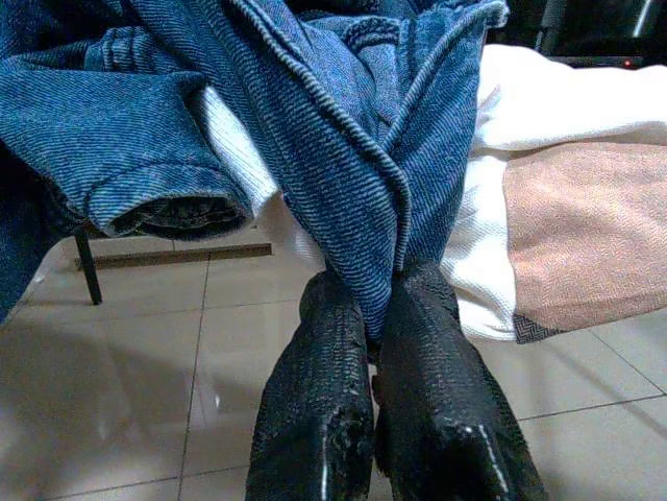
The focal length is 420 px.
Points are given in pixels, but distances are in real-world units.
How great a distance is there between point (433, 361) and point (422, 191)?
1.73 inches

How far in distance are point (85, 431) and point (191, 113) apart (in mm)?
1029

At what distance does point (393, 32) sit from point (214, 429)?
939 millimetres

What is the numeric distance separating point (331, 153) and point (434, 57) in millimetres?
45

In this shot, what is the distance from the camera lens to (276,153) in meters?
0.083

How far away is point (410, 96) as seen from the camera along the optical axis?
0.317 ft

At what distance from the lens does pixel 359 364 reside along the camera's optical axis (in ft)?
0.211

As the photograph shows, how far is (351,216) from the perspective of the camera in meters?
0.078

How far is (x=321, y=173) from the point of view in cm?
7.8

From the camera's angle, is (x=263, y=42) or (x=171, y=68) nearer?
(x=263, y=42)

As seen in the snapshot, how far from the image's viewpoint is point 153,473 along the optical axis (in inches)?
33.11

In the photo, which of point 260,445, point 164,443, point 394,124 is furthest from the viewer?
point 164,443

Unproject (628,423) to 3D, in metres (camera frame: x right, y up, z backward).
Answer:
(0.638, -0.381, -0.894)

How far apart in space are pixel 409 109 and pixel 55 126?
0.267 feet

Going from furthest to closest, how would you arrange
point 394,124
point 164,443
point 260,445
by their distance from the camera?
point 164,443 → point 394,124 → point 260,445

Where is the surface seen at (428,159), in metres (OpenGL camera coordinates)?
(0.022, 0.020, -0.096)

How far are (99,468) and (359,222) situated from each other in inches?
40.05

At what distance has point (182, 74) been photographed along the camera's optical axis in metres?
0.104

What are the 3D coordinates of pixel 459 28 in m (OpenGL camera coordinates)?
(0.031, 0.054, -0.103)

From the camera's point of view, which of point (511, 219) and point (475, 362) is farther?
point (511, 219)

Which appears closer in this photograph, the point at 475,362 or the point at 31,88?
the point at 475,362

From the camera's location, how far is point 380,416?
2.72 inches

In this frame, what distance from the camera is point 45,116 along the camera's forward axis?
3.83 inches
